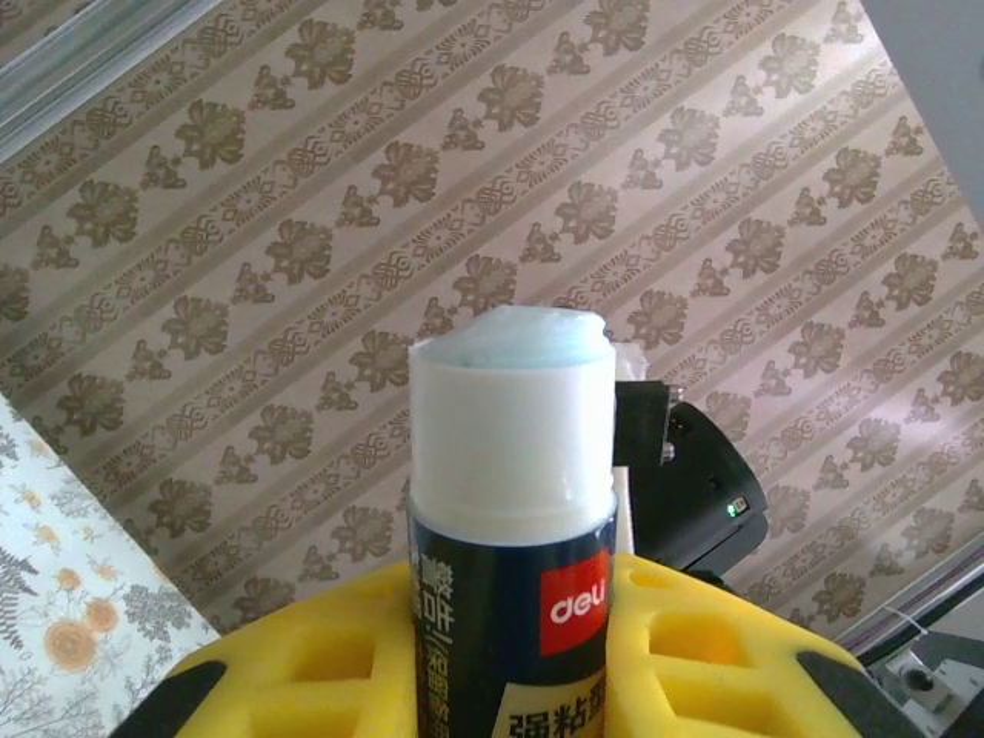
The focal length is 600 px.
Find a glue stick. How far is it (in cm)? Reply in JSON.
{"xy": [511, 391], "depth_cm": 6.1}
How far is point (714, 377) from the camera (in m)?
0.685
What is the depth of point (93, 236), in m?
0.599
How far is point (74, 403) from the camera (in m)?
0.618
